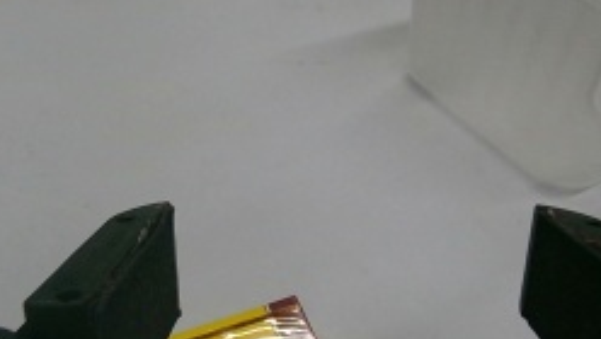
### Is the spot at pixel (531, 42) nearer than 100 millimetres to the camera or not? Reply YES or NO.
NO.

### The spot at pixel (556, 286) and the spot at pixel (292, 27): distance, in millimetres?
302 millimetres.

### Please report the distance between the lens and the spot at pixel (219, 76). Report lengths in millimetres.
319 millimetres.

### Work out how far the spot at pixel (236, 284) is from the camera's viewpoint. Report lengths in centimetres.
21.2 centimetres.

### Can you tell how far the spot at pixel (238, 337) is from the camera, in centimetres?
17.3 centimetres.

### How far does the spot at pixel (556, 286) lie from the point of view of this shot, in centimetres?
9.1 centimetres.

